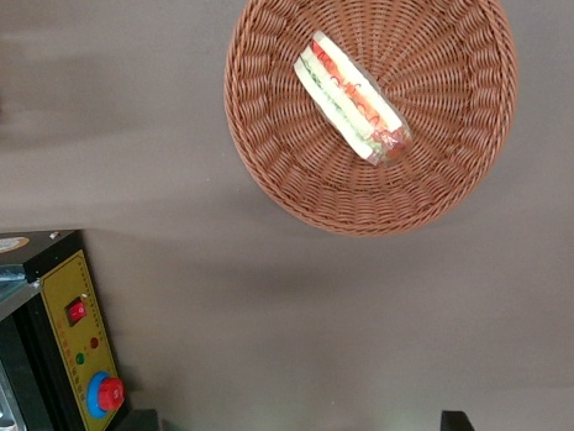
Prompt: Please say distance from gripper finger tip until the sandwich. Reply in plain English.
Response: Close to 0.351 metres.

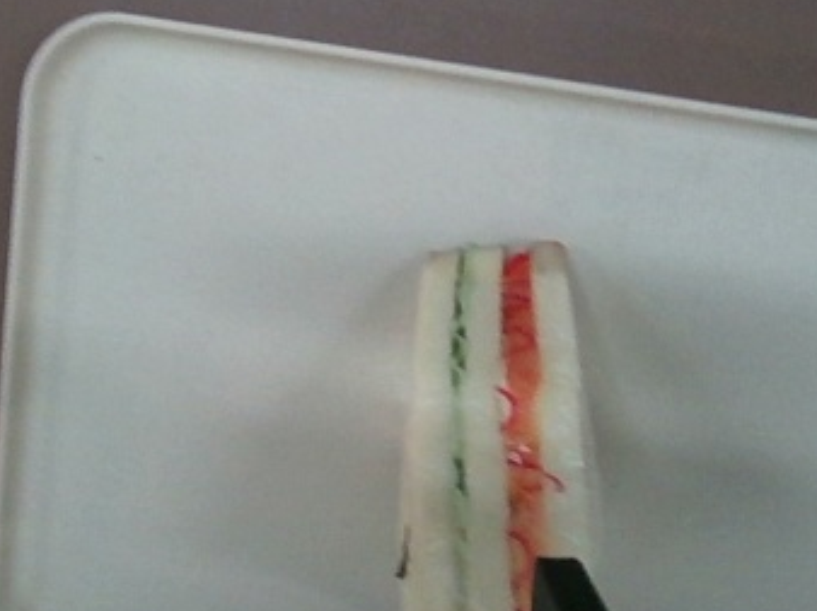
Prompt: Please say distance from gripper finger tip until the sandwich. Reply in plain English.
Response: Close to 0.125 metres.

